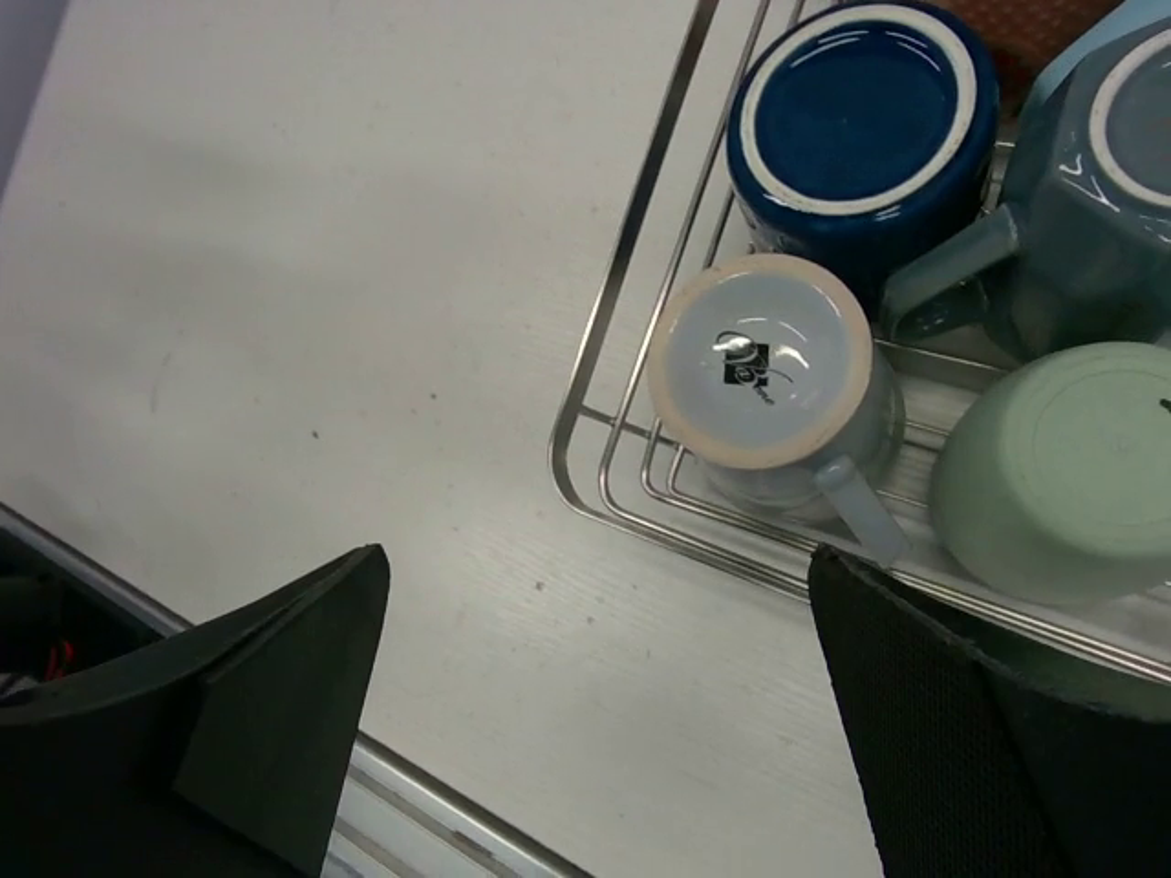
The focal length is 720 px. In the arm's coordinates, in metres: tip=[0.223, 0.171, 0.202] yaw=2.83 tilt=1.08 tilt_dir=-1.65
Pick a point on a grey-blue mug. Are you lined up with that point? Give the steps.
Grey-blue mug: pixel (1063, 269)
Spot straight below the gripper: (768, 550)
Gap right in the picture ≈ 0.103 m
Gap up in the picture ≈ 0.070 m
Picture right, in the arm's axes = (cos(yaw), sin(yaw)) = (cos(2.83), sin(2.83)) = (-0.952, 0.307)
Picture up, in the arm's axes = (-sin(yaw), cos(yaw)) = (-0.307, -0.952)
Move = gap right * picture right + gap up * picture up = 0.103 * (-0.952, 0.307) + 0.070 * (-0.307, -0.952) = (-0.120, -0.035) m
New position = tip + move = (0.223, 0.171) + (-0.120, -0.035) = (0.103, 0.136) m
Length of the move = sqrt((-0.120)^2 + (-0.035)^2) = 0.125 m
Lined up (within 0.02 m)? 0.125 >= 0.02, so no
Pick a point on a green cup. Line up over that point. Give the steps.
Green cup: pixel (1051, 480)
Spot straight below the gripper: (768, 550)
Gap right in the picture ≈ 0.092 m
Gap up in the picture ≈ 0.013 m
Picture right, in the arm's axes = (cos(yaw), sin(yaw)) = (cos(2.83), sin(2.83)) = (-0.952, 0.307)
Picture up, in the arm's axes = (-sin(yaw), cos(yaw)) = (-0.307, -0.952)
Move = gap right * picture right + gap up * picture up = 0.092 * (-0.952, 0.307) + 0.013 * (-0.307, -0.952) = (-0.092, 0.016) m
New position = tip + move = (0.223, 0.171) + (-0.092, 0.016) = (0.131, 0.187) m
Length of the move = sqrt((-0.092)^2 + 0.016^2) = 0.093 m
Already lined up (within 0.02 m)? 0.093 >= 0.02, so no
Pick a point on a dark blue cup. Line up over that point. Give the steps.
Dark blue cup: pixel (864, 117)
Spot straight below the gripper: (768, 550)
Gap right in the picture ≈ 0.056 m
Gap up in the picture ≈ 0.129 m
Picture right, in the arm's axes = (cos(yaw), sin(yaw)) = (cos(2.83), sin(2.83)) = (-0.952, 0.307)
Picture up, in the arm's axes = (-sin(yaw), cos(yaw)) = (-0.307, -0.952)
Move = gap right * picture right + gap up * picture up = 0.056 * (-0.952, 0.307) + 0.129 * (-0.307, -0.952) = (-0.093, -0.106) m
New position = tip + move = (0.223, 0.171) + (-0.093, -0.106) = (0.130, 0.065) m
Length of the move = sqrt((-0.093)^2 + (-0.106)^2) = 0.141 m
Already lined up (within 0.02 m)? 0.141 >= 0.02, so no
